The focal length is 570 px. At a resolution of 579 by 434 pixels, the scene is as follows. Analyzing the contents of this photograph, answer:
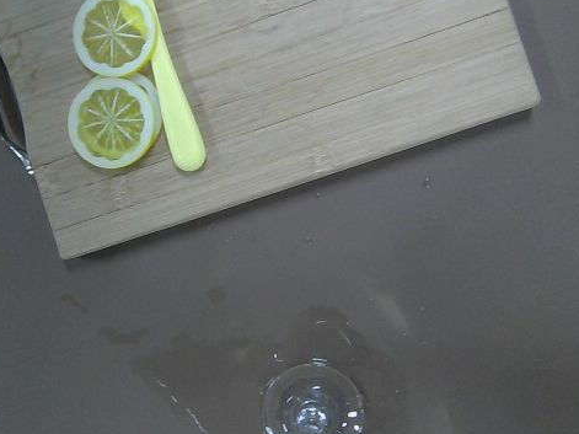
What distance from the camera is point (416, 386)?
1.254 feet

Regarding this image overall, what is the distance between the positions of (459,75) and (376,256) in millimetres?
128

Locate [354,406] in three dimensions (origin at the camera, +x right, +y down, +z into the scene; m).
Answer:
(0.044, 0.127, 0.384)

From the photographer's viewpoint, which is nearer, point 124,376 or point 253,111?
point 253,111

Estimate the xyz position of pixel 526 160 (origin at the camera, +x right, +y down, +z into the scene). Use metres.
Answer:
(0.155, -0.037, 0.375)

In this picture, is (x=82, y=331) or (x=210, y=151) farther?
(x=82, y=331)

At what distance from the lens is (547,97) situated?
1.224 feet

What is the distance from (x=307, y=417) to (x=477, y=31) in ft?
0.903

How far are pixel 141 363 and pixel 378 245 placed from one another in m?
0.181

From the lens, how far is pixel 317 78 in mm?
365

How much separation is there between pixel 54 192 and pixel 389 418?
270 millimetres

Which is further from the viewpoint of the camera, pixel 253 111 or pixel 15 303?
pixel 15 303

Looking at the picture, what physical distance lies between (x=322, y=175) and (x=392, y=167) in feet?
0.160

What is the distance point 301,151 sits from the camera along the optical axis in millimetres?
367

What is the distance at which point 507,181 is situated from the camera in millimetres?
376

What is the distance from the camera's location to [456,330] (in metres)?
0.380

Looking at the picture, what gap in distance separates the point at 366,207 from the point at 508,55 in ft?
0.426

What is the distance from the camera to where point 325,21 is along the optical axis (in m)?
0.364

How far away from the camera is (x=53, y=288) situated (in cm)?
39.6

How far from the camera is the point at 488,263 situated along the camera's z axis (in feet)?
1.238

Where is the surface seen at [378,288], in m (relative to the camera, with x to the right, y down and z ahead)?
(0.059, 0.048, 0.382)
